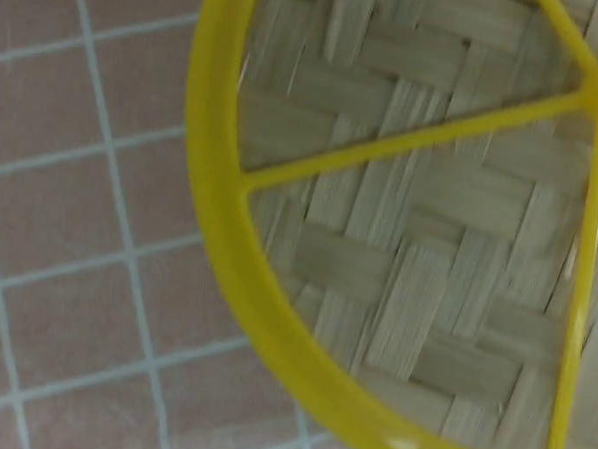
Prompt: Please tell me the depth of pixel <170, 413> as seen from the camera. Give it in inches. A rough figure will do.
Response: ~12 inches

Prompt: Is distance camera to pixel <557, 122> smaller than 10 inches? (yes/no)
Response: yes

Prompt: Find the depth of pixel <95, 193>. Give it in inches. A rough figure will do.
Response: ~12 inches

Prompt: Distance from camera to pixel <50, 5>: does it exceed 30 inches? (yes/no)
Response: no

